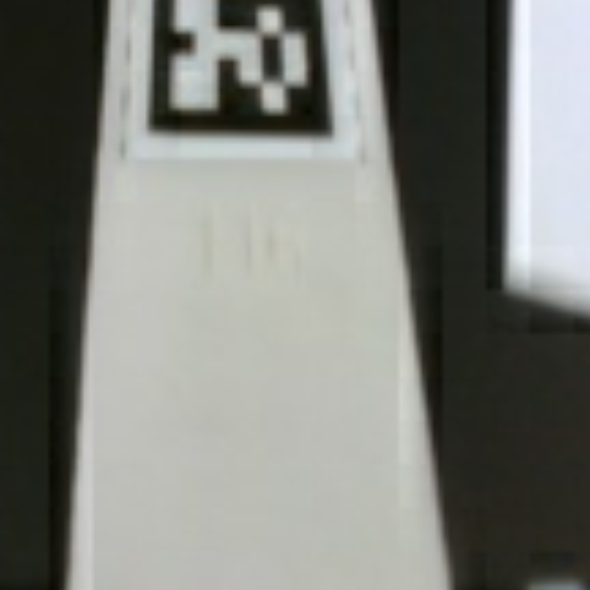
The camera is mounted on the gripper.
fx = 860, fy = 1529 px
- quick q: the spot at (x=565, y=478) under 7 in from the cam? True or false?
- False.
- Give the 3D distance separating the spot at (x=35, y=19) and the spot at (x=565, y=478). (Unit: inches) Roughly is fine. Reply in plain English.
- Roughly 7 in.
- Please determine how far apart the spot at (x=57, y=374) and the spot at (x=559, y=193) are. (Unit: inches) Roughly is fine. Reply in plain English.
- Just about 6 in.
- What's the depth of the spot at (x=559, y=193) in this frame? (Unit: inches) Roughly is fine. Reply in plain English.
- The camera is 11 in from the spot at (x=559, y=193).
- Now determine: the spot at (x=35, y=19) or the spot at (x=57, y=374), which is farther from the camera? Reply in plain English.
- The spot at (x=35, y=19) is the more distant one.
